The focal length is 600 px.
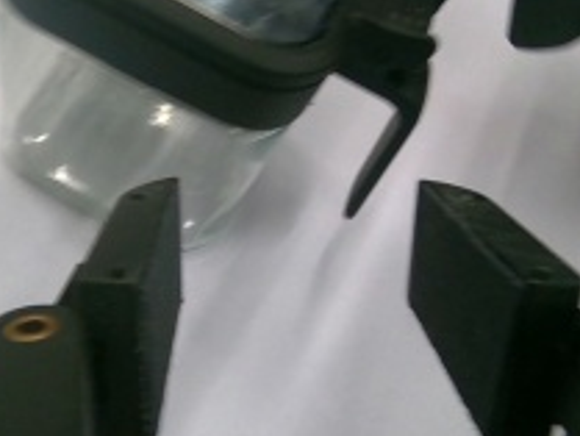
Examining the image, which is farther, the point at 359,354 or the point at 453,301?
the point at 359,354

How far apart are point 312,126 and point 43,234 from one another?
4.10 inches

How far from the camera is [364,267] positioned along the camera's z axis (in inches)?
7.99

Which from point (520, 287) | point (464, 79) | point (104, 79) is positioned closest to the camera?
point (520, 287)

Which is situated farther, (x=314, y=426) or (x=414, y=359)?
(x=414, y=359)

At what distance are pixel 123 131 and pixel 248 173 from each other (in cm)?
4.3

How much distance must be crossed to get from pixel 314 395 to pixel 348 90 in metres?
0.12

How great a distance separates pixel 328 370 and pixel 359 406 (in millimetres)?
14

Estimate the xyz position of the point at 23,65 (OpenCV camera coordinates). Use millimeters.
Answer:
(-84, -48, 182)

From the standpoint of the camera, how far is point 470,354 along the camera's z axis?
0.280 ft

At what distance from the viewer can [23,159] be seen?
0.17 meters

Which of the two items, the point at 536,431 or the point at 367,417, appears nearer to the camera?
the point at 536,431

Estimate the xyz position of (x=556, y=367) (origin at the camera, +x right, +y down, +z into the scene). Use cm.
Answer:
(3.3, 1.8, 7.7)

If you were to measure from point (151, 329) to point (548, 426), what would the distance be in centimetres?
5.3

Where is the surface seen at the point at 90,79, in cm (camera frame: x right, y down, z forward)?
(-5.9, -4.1, 17.3)

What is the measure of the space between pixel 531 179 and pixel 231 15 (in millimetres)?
182

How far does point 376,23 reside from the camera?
0.12 m

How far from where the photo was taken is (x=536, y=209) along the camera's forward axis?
0.25m

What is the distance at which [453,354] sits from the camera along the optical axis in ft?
0.30

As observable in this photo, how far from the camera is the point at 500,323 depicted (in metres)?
0.08

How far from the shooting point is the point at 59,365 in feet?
0.21

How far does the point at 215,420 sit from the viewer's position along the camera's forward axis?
16.1cm

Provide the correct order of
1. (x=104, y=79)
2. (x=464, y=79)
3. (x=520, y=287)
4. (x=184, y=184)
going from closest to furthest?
1. (x=520, y=287)
2. (x=104, y=79)
3. (x=184, y=184)
4. (x=464, y=79)
